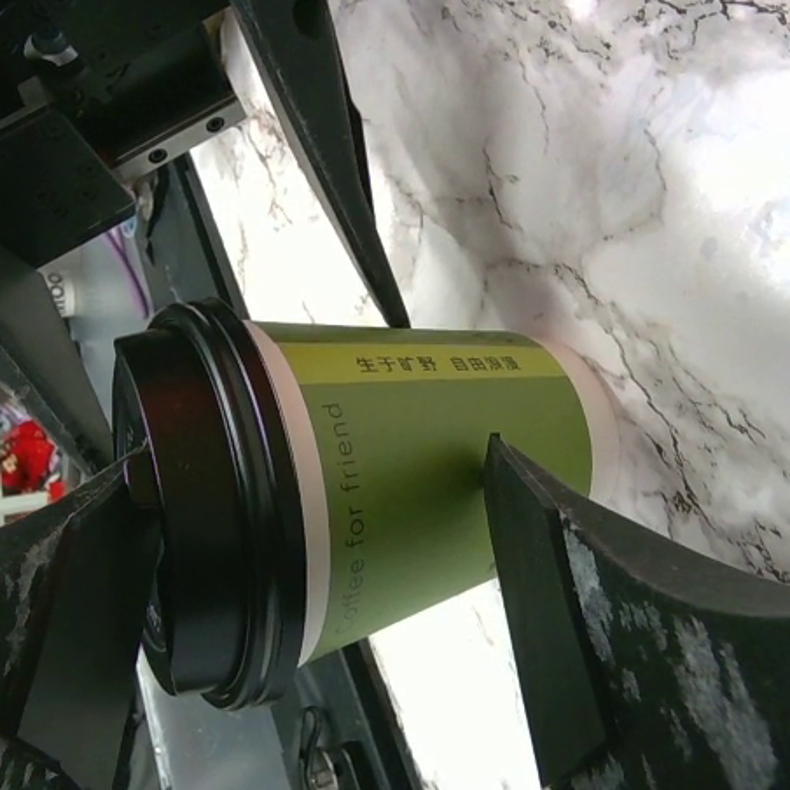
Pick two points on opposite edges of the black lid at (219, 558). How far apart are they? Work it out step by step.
Real size ≈ 8.5 cm
Edges: (185, 305), (240, 707)
Size in pixels = √((240 − 185)² + (707 − 305)²) = 406 px
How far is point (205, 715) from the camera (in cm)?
57.7
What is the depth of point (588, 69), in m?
0.181
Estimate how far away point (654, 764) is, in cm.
7.2
